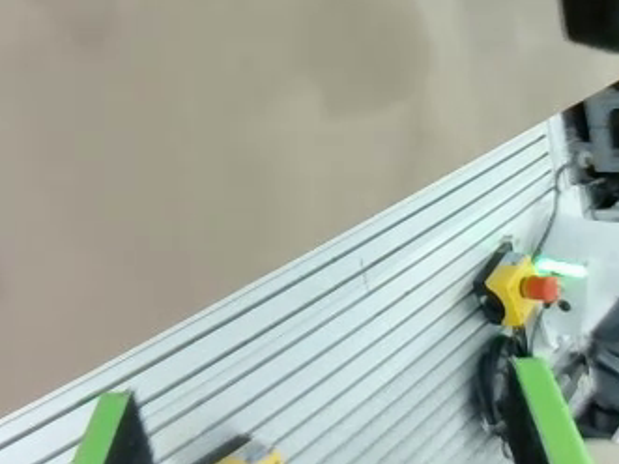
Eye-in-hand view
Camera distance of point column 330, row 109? 21.1 inches
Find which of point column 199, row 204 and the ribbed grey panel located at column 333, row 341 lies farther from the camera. the ribbed grey panel located at column 333, row 341
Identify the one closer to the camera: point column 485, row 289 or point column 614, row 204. point column 485, row 289
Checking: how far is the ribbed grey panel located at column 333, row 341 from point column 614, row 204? 100.8 inches
